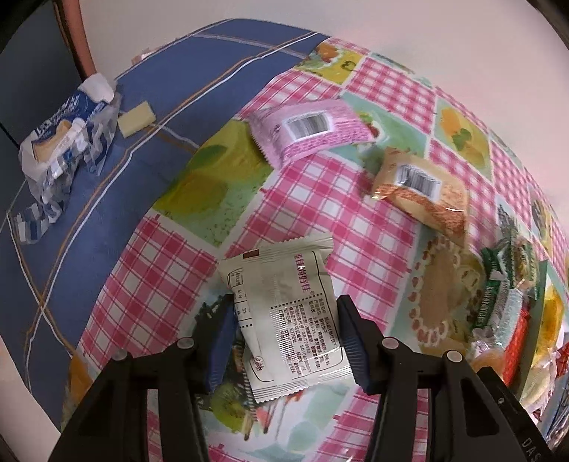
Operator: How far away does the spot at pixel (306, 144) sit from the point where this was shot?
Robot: 16.1 centimeters
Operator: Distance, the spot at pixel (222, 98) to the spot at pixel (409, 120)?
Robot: 22.5 centimeters
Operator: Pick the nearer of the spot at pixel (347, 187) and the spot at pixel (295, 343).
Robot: The spot at pixel (295, 343)
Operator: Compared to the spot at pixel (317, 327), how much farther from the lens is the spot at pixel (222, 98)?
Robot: 10.9 centimeters
